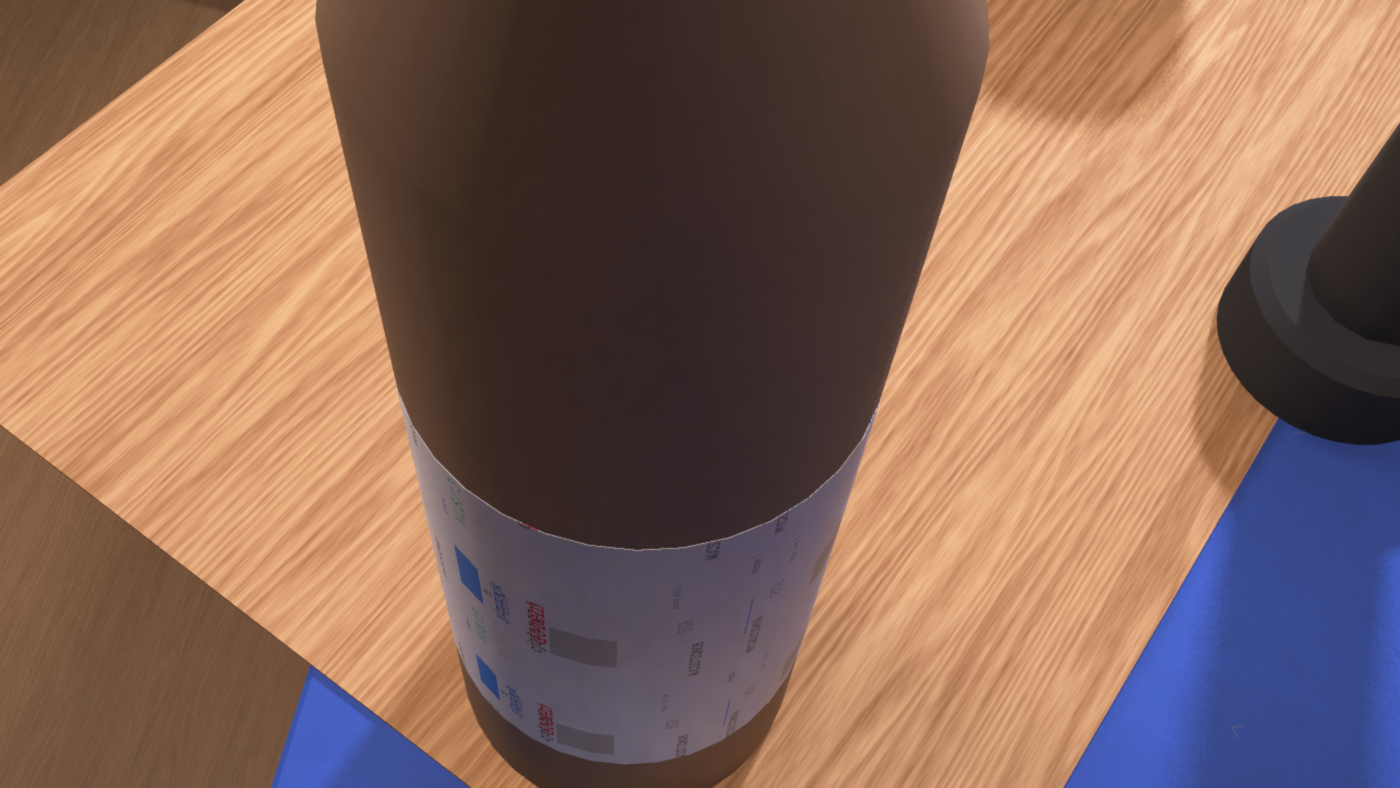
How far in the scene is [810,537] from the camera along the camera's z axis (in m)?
0.258

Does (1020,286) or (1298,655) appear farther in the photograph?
(1020,286)

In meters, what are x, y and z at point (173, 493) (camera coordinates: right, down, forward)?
(-0.148, 0.028, 0.402)

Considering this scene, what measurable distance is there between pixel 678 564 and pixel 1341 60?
39.7 cm

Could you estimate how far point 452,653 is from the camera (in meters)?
0.383

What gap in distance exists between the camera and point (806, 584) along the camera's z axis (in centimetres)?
28.3

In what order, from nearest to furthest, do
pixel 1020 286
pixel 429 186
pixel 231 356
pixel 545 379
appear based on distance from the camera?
pixel 429 186
pixel 545 379
pixel 231 356
pixel 1020 286

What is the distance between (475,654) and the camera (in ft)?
1.026

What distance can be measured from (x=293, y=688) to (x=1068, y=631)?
37.99 inches

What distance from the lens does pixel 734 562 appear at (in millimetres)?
244

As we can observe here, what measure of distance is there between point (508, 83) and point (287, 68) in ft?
1.175

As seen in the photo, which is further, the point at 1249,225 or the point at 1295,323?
the point at 1249,225

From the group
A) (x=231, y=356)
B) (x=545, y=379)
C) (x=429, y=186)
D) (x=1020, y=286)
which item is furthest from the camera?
(x=1020, y=286)

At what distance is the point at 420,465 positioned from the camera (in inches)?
9.98

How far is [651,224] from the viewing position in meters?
0.163

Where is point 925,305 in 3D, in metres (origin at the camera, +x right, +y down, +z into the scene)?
(0.071, -0.028, 0.452)

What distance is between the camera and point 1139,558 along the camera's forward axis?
0.410 meters

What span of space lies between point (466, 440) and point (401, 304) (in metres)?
0.027

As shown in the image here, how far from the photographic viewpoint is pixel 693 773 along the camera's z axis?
34.8 cm

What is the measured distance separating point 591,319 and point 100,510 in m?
1.253

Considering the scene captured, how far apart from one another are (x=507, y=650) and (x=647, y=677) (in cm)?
3.0

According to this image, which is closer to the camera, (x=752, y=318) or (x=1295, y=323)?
(x=752, y=318)

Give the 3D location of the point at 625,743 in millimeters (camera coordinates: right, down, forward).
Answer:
(-16, 77, 316)
